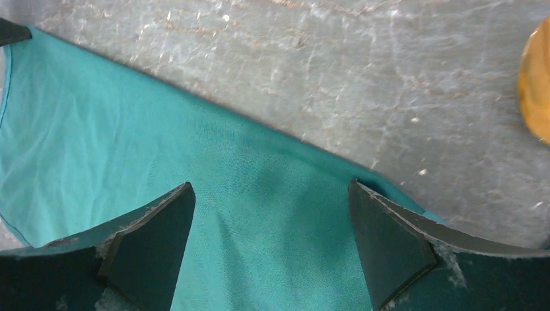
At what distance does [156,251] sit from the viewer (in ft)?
0.332

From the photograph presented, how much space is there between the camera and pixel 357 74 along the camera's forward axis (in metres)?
0.156

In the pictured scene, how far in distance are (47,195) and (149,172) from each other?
16.0 cm

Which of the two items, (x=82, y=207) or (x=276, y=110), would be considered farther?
(x=82, y=207)

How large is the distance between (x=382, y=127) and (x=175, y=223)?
111 mm

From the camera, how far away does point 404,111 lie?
0.145m

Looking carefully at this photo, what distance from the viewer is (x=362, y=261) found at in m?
0.128

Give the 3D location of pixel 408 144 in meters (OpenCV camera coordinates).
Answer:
(0.067, -0.005, 0.143)

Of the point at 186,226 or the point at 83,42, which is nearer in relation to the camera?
the point at 186,226

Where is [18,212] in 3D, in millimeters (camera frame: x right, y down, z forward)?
(-298, 66, 327)

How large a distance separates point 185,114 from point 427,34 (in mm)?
162

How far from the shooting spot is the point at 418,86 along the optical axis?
142 mm

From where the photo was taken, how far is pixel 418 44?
0.469 ft

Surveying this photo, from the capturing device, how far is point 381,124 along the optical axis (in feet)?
0.490

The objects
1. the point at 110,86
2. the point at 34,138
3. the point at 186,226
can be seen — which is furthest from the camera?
the point at 34,138

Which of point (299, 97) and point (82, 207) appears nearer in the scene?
point (299, 97)

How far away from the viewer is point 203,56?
208mm

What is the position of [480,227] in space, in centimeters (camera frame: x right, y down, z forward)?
(9.3, 3.3, 12.8)

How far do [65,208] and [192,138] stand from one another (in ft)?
0.588

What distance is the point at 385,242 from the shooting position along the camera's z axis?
0.102 metres

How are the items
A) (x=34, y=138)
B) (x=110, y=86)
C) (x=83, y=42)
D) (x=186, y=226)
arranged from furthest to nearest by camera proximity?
(x=34, y=138)
(x=83, y=42)
(x=110, y=86)
(x=186, y=226)

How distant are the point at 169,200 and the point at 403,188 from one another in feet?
0.365

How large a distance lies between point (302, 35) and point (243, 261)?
146mm
